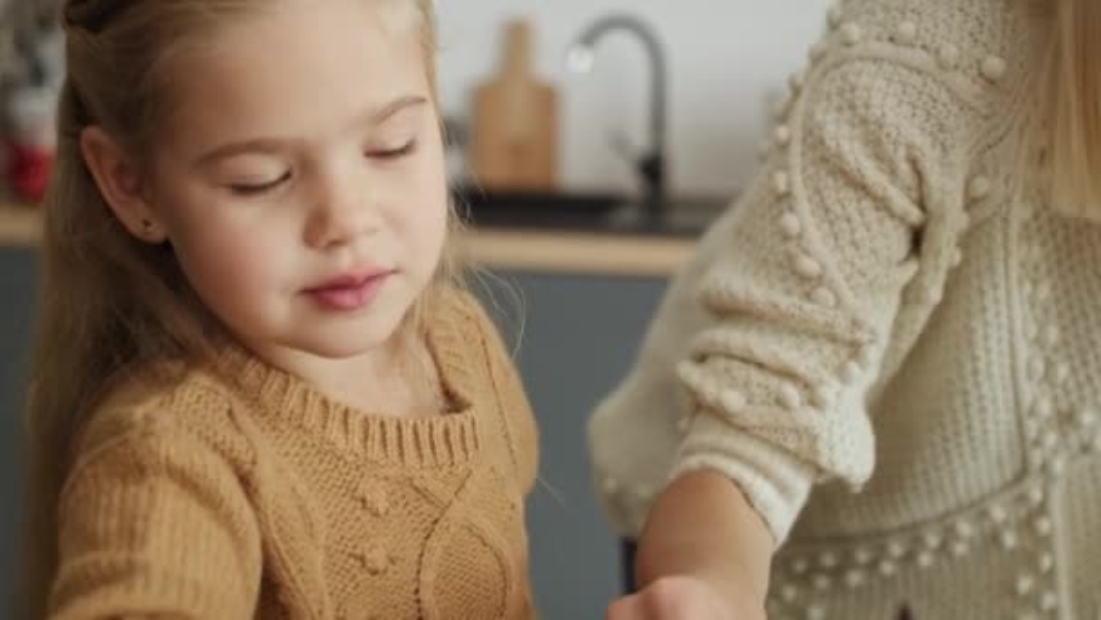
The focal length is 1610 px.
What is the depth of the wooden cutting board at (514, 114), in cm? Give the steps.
Endpoints: (514, 19), (514, 190)
Real size: about 29.8 cm
Size in the image = 190 - 19 = 171 px
Distance from the camera = focal length * real size / size in the image = 1610 * 29.8 / 171 = 280.6 cm
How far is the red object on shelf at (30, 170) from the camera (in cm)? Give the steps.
Endpoints: (31, 146), (31, 204)
Real size: about 9.0 cm
Size in the image = 204 - 146 = 58 px
Distance from the camera = focal length * real size / size in the image = 1610 * 9.0 / 58 = 249.8 cm
